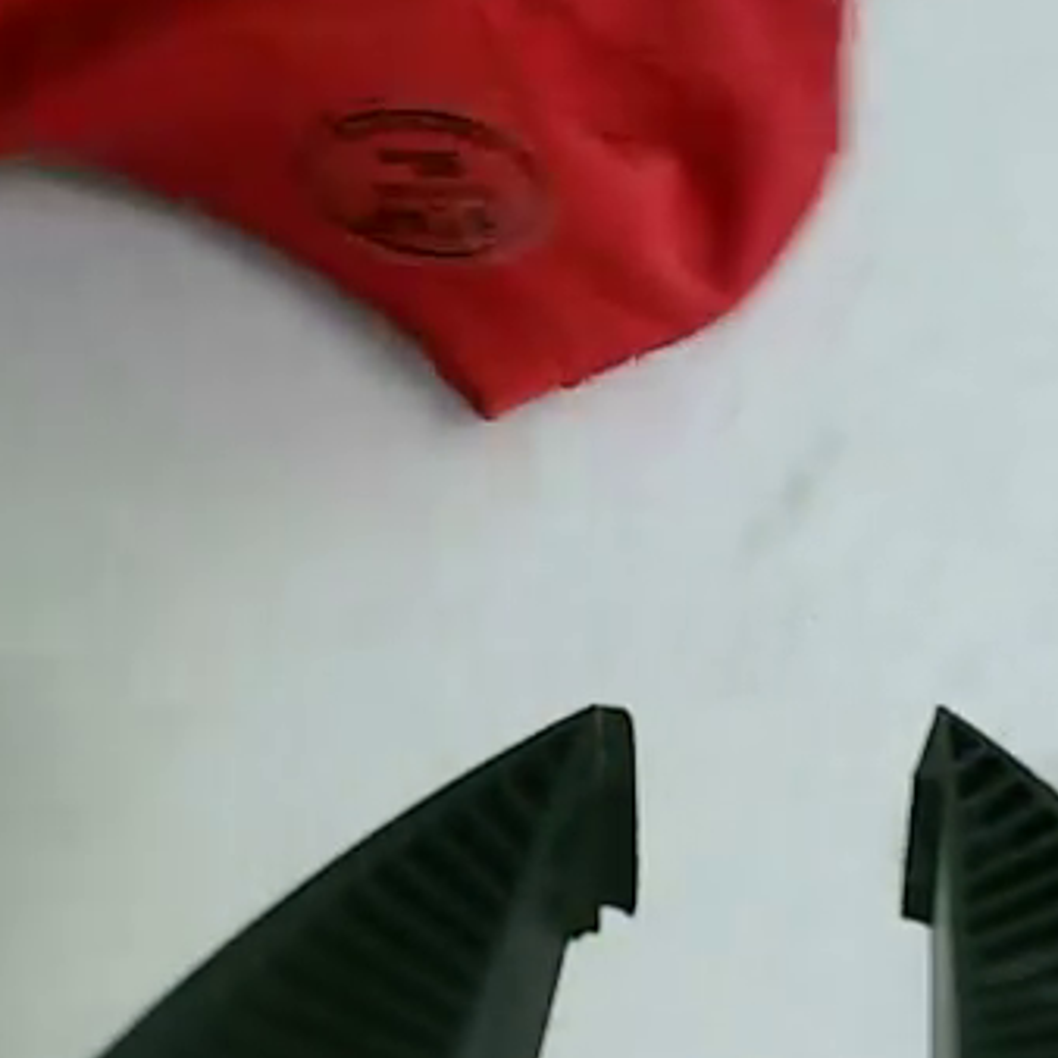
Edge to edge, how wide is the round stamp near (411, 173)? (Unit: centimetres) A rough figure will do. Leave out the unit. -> 2
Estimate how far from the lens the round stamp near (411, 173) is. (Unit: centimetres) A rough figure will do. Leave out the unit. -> 20
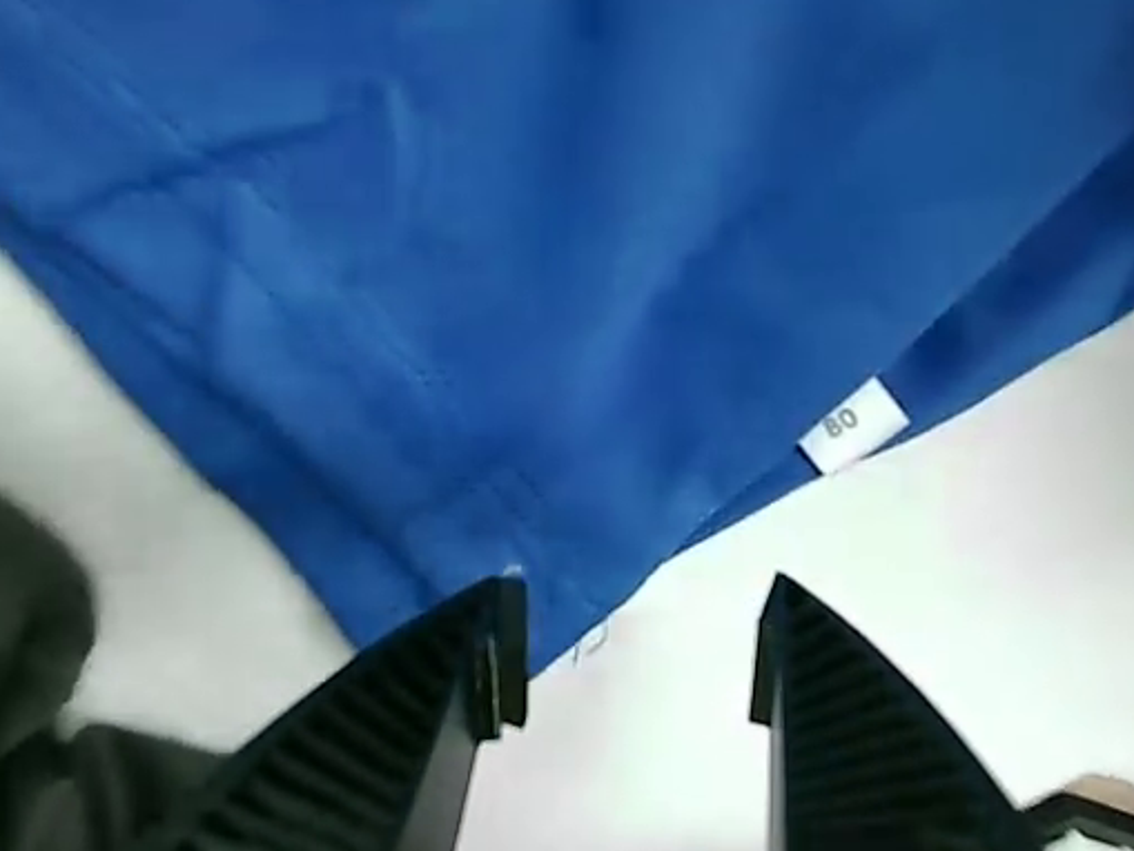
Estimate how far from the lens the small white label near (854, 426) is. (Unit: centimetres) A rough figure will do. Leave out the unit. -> 16
